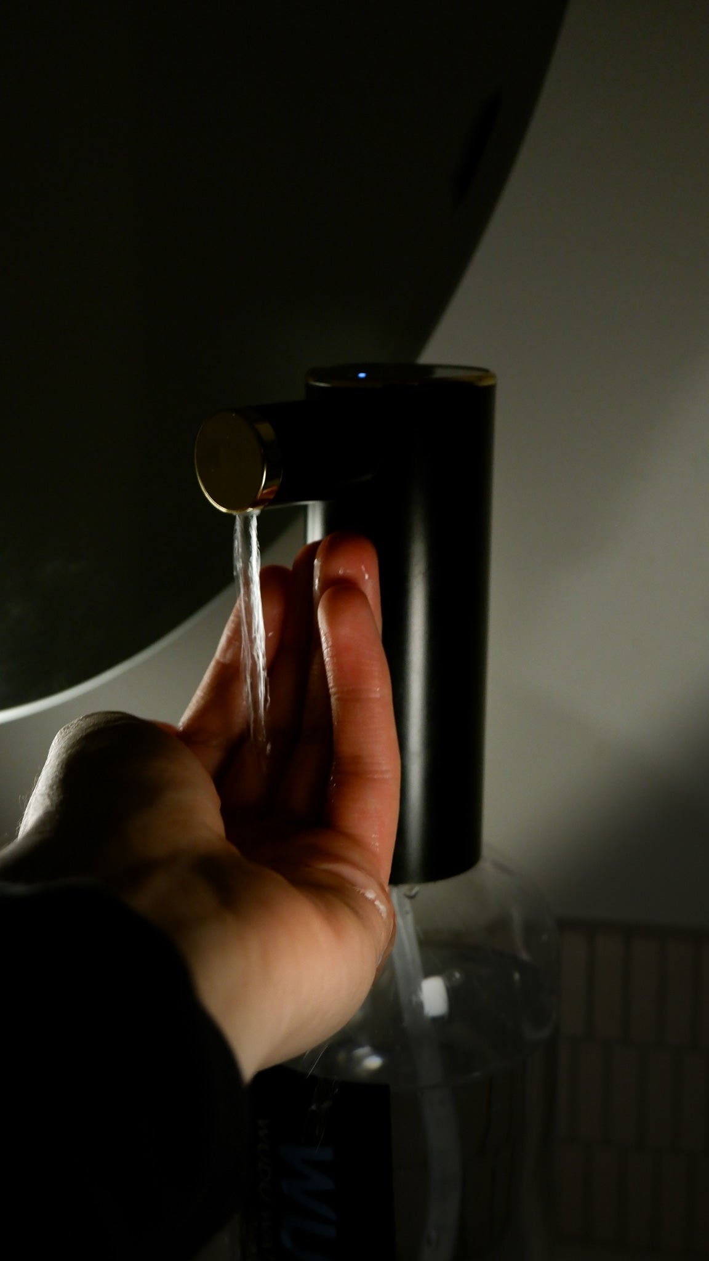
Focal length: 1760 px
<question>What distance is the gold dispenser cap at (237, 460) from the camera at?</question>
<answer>about 38.2 cm</answer>
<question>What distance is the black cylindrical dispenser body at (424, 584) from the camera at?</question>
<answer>about 43.4 cm</answer>
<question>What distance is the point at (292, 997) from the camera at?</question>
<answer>about 37.0 cm</answer>
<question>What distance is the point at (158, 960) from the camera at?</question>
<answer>about 33.4 cm</answer>
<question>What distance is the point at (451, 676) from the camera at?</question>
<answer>about 44.3 cm</answer>
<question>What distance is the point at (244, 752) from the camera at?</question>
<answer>about 46.0 cm</answer>
